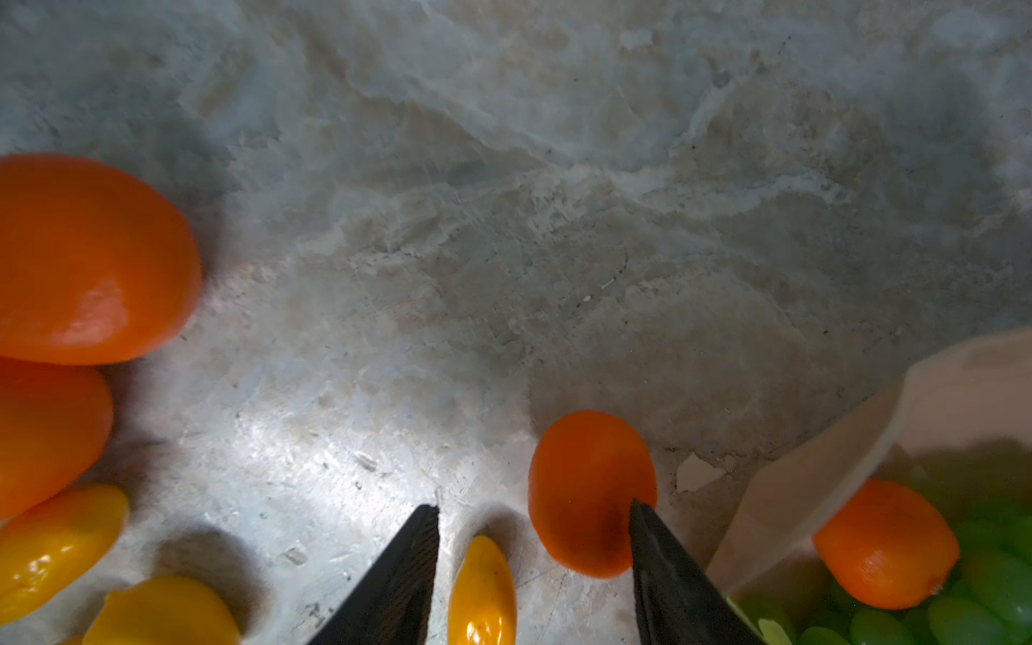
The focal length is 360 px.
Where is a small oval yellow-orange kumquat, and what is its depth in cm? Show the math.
Pixel: (482, 591)
Endpoints: (452, 590), (514, 590)
Size in pixels = 514 - 452 = 62 px
Physical size ≈ 2.0 cm
Distance = focal length * physical size / size in pixels = 360 * 2.0 / 62 = 11.6 cm
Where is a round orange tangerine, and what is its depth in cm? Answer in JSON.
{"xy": [888, 545], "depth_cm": 12.7}
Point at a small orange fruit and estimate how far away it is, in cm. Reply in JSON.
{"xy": [587, 486], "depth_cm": 9.7}
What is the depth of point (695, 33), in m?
0.114
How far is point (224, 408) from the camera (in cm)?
10.7
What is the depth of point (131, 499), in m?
0.106
